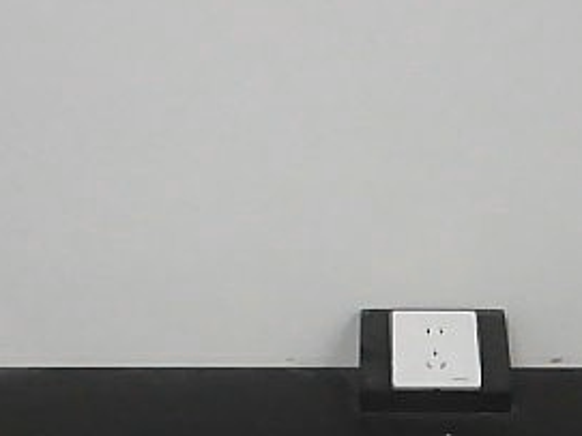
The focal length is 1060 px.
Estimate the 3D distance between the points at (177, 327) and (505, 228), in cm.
34.6
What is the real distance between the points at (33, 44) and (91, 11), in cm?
6.3
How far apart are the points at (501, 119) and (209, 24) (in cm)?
28.0
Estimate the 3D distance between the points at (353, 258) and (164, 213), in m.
0.190
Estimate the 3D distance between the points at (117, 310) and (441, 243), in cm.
33.4
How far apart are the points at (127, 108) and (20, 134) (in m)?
0.108
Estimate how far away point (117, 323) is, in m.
1.071
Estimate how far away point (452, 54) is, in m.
0.961
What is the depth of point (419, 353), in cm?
102.1
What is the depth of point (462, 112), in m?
0.984
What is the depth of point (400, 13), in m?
0.945
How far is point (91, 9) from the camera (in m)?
0.949
